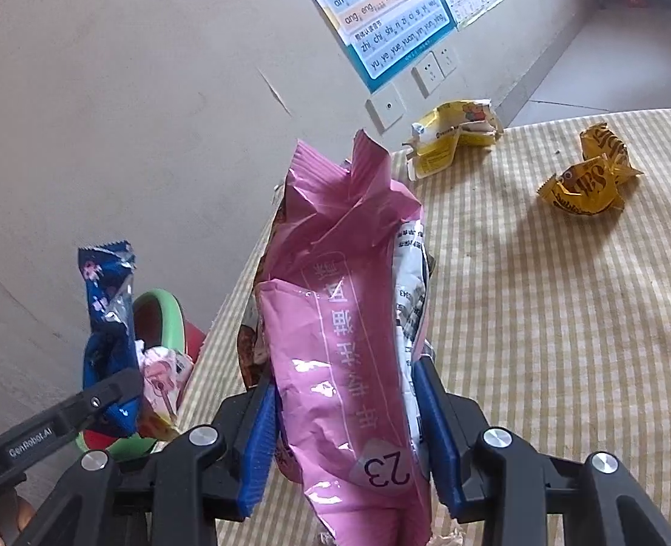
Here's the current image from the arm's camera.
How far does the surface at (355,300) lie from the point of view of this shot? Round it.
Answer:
4 inches
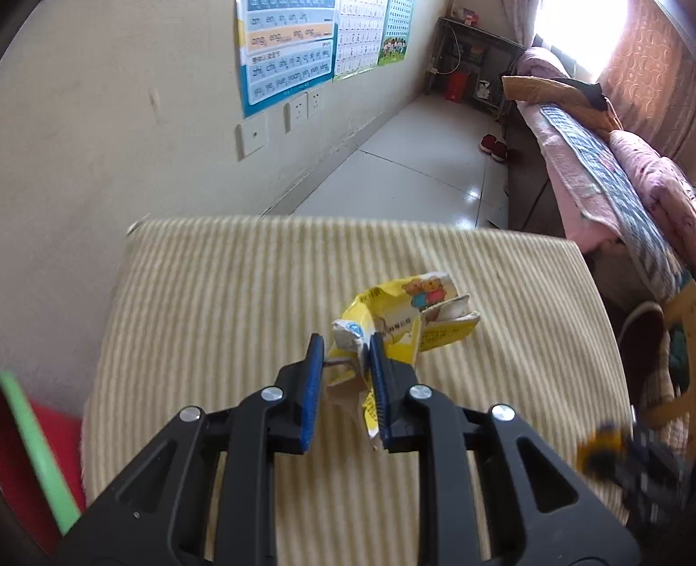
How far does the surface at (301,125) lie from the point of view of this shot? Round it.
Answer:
27 inches
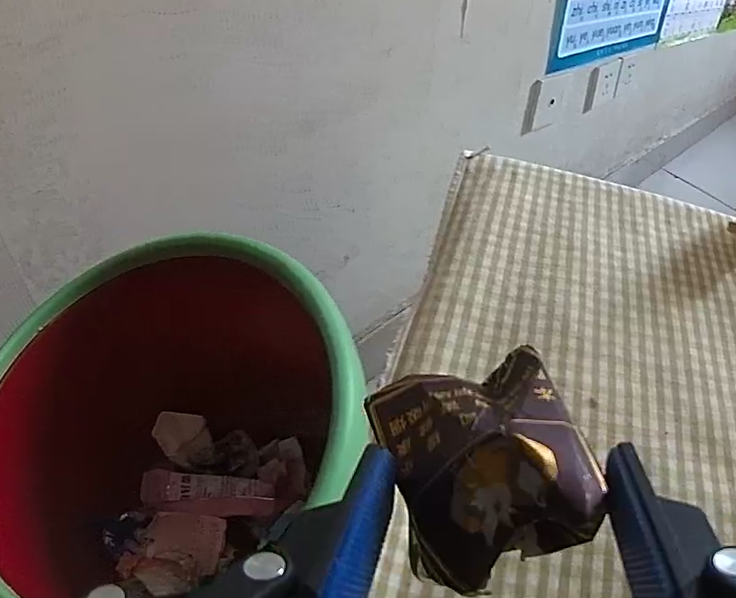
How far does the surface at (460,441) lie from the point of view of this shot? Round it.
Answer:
4 inches
